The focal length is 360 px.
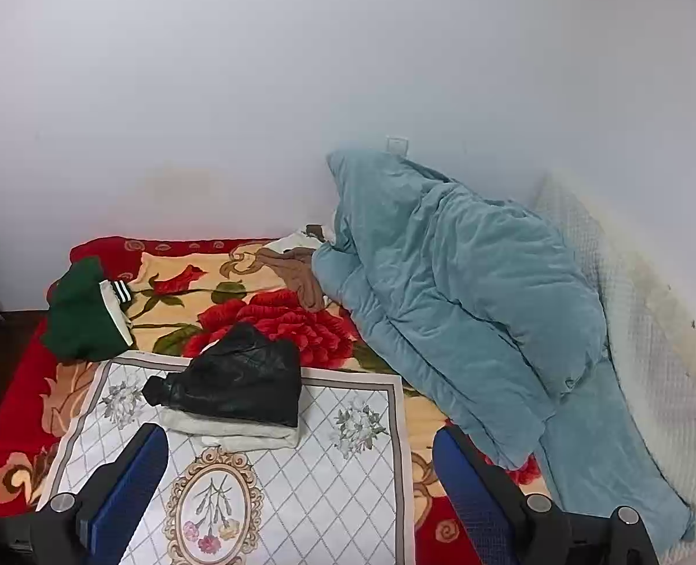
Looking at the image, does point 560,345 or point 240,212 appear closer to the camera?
point 560,345

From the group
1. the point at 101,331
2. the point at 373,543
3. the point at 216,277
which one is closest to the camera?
the point at 373,543

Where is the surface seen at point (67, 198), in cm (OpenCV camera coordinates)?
(-113.3, -40.3, 113.6)

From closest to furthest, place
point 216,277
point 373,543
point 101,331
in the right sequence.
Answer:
point 373,543 < point 101,331 < point 216,277

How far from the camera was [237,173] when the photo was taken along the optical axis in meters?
1.223

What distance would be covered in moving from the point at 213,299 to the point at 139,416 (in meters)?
0.458

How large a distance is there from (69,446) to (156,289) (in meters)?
0.609

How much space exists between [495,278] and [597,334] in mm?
287

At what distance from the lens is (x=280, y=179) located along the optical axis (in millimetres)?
1260

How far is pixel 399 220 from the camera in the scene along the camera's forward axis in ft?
3.326

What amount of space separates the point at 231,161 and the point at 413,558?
128.6 cm

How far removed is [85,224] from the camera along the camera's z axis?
123.1 cm

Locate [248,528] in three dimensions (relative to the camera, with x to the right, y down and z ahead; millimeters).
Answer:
(-176, 463, 546)

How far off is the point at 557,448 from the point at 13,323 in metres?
2.570

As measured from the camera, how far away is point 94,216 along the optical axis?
3.995ft

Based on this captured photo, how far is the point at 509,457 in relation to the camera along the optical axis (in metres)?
0.723

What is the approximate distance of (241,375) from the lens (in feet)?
2.280

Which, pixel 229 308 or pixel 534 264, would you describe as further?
pixel 229 308

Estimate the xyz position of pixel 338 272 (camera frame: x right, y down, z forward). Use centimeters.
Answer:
(-2.8, -2.9, 108.3)

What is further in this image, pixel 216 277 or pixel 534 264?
pixel 216 277

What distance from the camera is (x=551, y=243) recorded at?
0.760 meters

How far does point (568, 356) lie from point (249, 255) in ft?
3.553

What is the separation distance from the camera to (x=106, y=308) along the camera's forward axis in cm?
87.6
